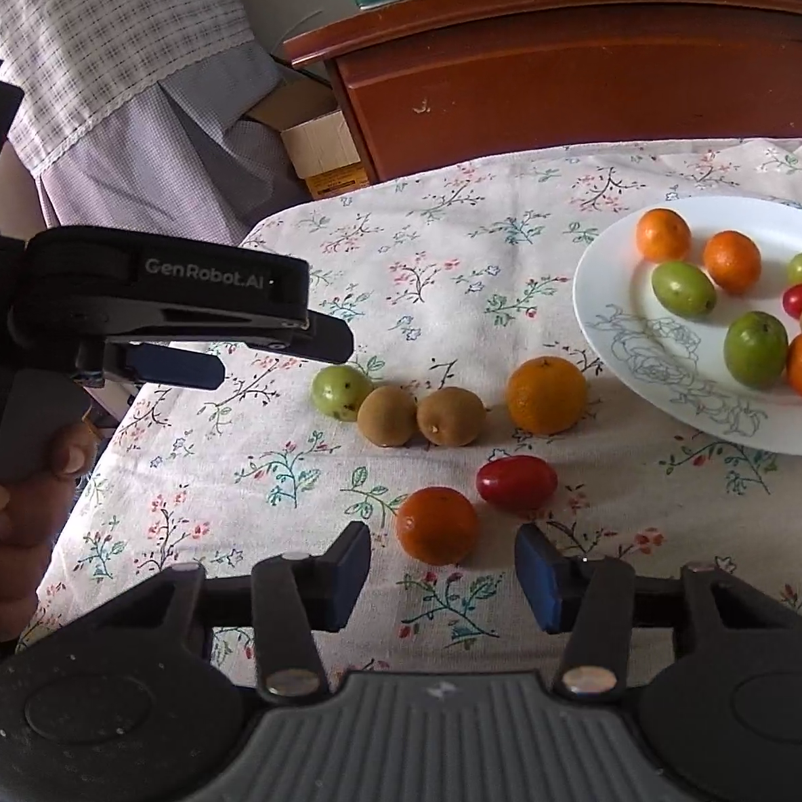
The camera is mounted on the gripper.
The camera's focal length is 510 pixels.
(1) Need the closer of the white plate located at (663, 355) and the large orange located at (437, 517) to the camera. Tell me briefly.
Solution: Should be the large orange.
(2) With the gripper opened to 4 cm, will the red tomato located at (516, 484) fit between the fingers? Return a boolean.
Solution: True
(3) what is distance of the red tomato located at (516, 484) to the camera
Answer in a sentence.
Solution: That's 18.5 cm.
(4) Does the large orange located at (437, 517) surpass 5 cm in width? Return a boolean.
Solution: False
